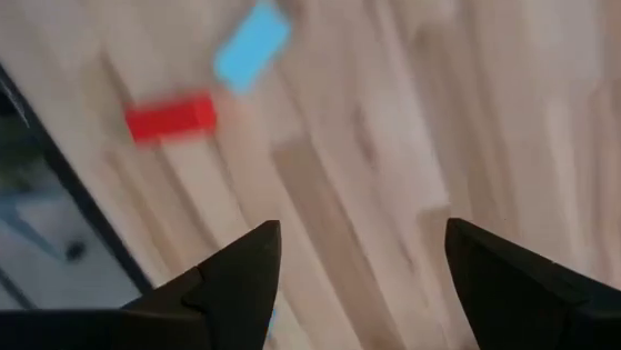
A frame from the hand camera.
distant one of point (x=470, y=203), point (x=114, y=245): Point (x=114, y=245)
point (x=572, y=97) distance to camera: 259 millimeters
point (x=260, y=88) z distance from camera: 292 millimeters
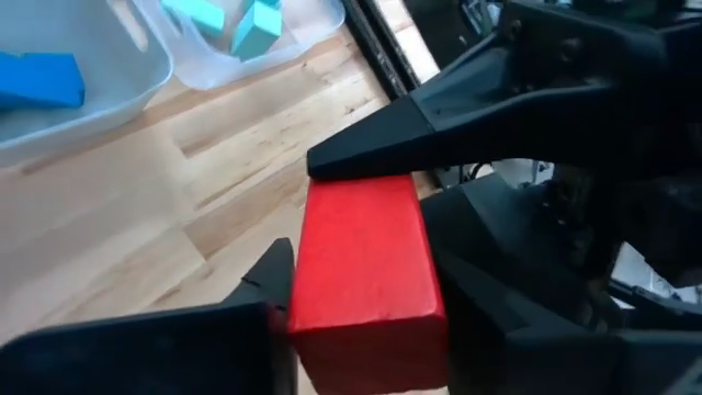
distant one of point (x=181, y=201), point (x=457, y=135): Point (x=181, y=201)
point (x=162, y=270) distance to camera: 309 millimeters
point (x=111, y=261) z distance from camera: 287 millimeters
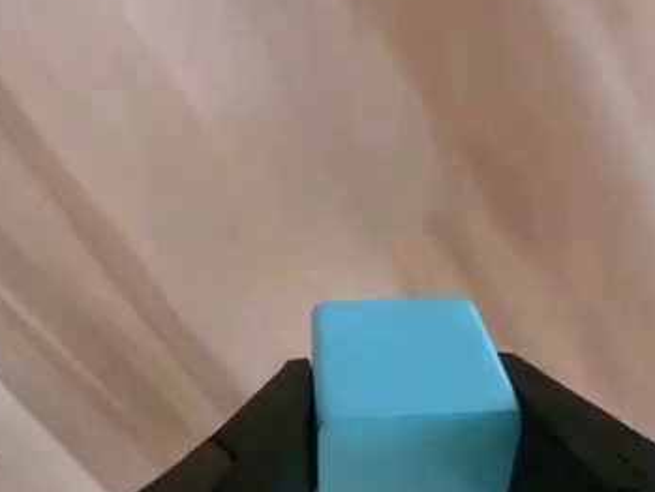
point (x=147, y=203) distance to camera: 151 millimeters
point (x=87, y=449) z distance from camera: 171 millimeters
